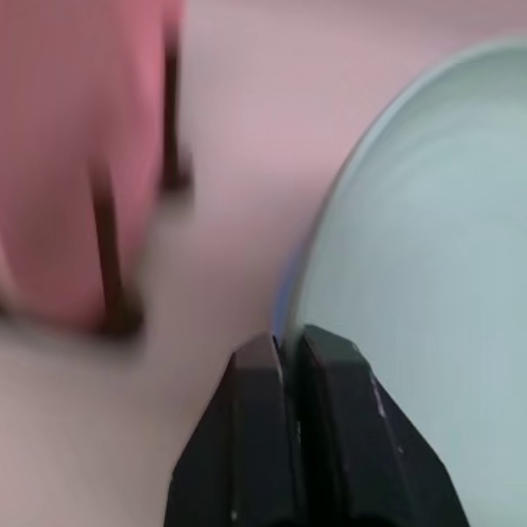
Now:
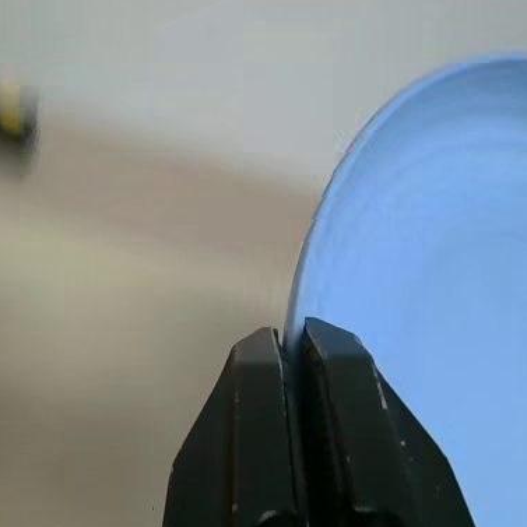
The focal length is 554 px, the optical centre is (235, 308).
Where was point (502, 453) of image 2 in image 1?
out of view
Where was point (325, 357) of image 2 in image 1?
on the gripper
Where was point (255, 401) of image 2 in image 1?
on the gripper
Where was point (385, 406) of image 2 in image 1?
on the gripper
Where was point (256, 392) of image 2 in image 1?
on the gripper
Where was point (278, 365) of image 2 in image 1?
on the gripper
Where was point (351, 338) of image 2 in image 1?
on the gripper
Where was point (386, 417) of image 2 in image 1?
on the gripper
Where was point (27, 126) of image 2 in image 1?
out of view
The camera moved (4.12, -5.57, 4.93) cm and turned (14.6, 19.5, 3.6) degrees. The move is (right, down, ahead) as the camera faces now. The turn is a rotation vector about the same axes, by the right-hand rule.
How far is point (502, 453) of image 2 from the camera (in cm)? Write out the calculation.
Same point in image 1: out of view, so can't triangulate
Depth by eye ≈ 13.3 cm
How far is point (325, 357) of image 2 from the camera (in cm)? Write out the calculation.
Same point in image 1: it moves with the camera, so can't triangulate
Depth by eye ≈ 7.9 cm
